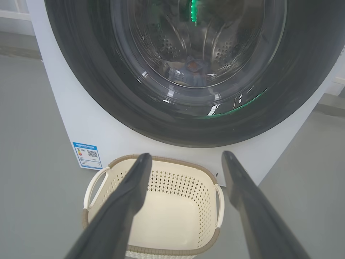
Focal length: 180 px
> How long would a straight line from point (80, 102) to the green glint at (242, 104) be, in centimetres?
Approx. 34.9 centimetres.
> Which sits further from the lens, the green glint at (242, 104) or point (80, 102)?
Point (80, 102).
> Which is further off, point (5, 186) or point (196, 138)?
Point (5, 186).
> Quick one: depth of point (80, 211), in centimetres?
Approx. 49.1 centimetres.
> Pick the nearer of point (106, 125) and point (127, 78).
Point (127, 78).
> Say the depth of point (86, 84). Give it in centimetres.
Approx. 34.5 centimetres.
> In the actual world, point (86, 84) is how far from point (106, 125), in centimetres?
Approx. 12.5 centimetres.
